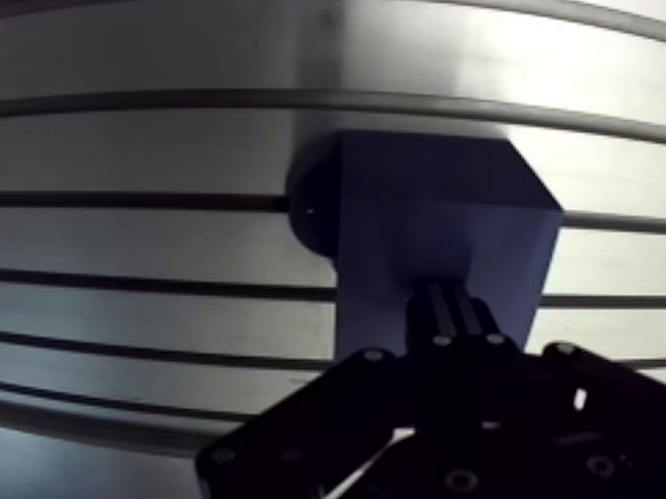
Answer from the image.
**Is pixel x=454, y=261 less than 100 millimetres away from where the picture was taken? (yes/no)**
No

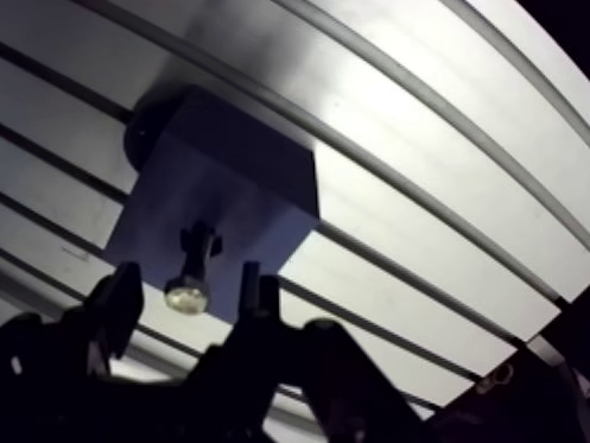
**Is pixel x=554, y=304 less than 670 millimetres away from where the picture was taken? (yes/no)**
Yes

